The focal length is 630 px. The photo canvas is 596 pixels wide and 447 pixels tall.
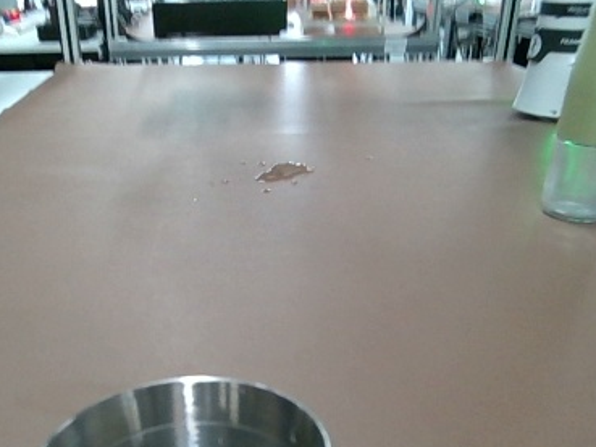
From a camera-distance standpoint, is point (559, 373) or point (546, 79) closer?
point (559, 373)

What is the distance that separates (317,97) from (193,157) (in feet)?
1.551

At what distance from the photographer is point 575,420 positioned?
0.392m

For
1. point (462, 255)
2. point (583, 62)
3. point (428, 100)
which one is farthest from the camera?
point (428, 100)

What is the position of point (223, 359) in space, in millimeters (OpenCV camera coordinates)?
(-53, 97, 441)

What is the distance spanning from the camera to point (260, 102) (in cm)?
127.2

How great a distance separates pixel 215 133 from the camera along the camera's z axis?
3.407ft

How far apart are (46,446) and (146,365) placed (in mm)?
298

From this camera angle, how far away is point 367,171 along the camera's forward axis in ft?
2.830

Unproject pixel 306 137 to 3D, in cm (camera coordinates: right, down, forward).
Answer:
(1.1, -13.5, 102.3)

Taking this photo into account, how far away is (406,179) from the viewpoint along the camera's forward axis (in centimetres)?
82.8

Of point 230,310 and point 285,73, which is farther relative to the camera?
point 285,73

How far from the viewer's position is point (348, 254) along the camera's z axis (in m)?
0.614

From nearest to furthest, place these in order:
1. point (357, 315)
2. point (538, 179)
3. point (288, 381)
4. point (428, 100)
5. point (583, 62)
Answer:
point (288, 381), point (357, 315), point (583, 62), point (538, 179), point (428, 100)

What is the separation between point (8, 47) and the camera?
86.24 inches

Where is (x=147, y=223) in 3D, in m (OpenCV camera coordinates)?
(-0.163, 0.000, 0.675)

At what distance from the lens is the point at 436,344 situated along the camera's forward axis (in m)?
0.469

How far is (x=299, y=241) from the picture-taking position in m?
0.641

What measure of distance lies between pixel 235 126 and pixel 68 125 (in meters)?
0.291

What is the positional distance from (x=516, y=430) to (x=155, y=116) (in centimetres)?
91.6

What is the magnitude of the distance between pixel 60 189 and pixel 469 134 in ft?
2.126

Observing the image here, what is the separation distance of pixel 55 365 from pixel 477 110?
995 mm
